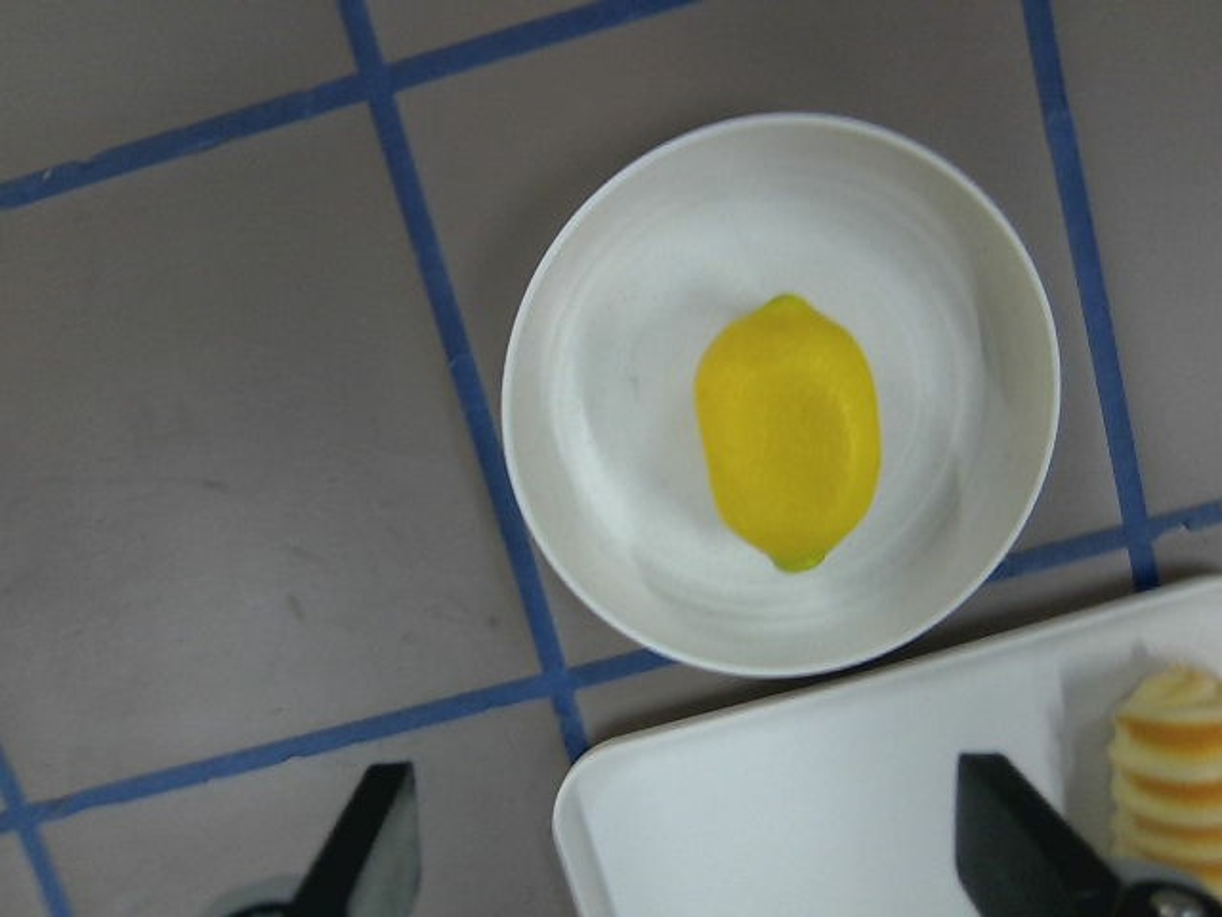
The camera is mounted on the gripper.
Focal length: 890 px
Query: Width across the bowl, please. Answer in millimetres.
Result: 195 mm
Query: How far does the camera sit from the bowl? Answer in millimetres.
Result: 321 mm
